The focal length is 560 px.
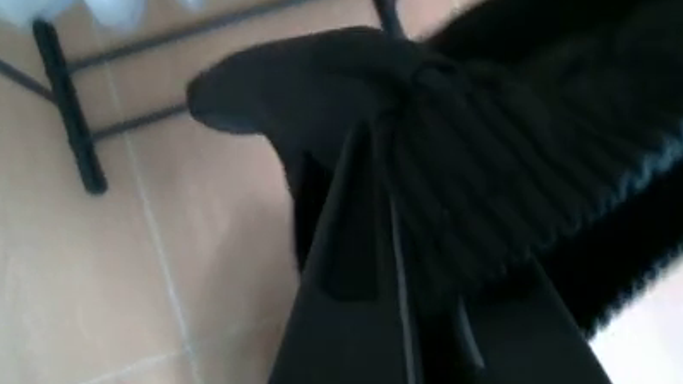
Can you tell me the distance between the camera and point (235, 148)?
1.279 meters

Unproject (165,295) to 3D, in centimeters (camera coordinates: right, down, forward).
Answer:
(-37.7, 22.2, 125.1)

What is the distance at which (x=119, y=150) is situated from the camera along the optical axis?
1260mm

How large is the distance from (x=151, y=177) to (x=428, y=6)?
0.763 m

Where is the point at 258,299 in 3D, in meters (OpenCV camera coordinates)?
(-0.180, 0.233, 1.268)

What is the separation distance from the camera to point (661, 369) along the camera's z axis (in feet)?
4.510

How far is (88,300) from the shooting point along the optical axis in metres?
1.236

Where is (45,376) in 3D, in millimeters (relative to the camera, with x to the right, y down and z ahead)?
(-610, 380, 1214)

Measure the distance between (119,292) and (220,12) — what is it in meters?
0.662

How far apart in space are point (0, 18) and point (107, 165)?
1.242ft

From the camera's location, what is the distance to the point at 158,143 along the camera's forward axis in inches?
49.99

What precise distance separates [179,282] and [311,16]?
675 mm

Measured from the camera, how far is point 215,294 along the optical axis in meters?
1.260

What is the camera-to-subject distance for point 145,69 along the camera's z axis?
4.172ft

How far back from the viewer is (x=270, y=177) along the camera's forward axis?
1284 mm

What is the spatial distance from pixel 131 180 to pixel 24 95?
11.79 inches

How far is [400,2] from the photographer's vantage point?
134.0cm
